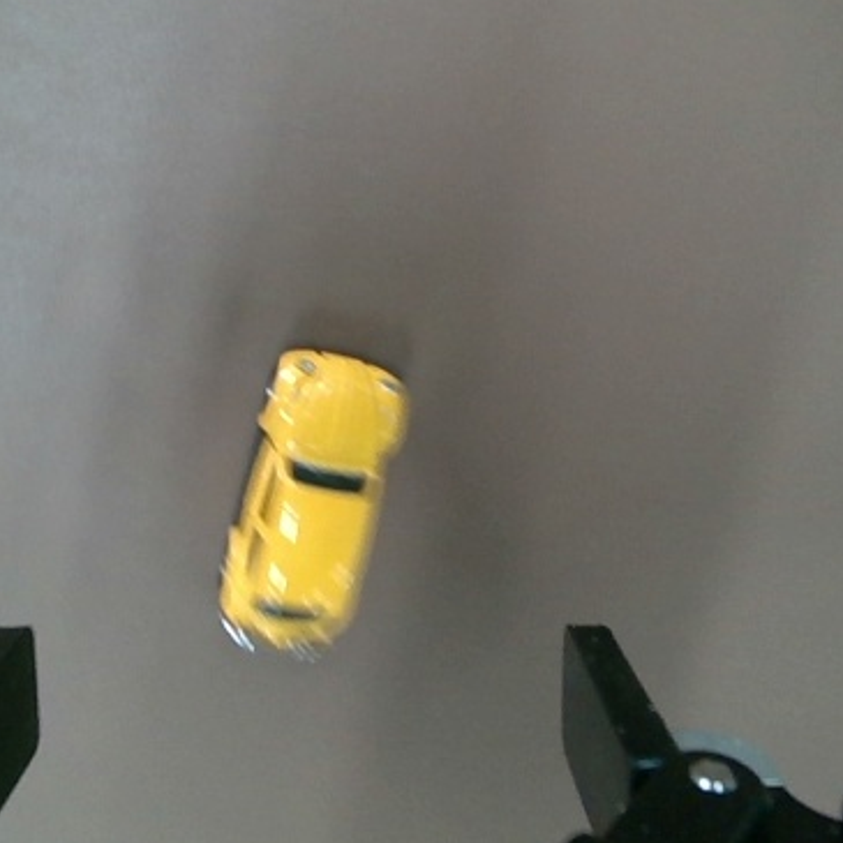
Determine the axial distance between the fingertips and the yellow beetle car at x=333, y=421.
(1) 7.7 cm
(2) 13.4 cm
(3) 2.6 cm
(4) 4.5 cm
2

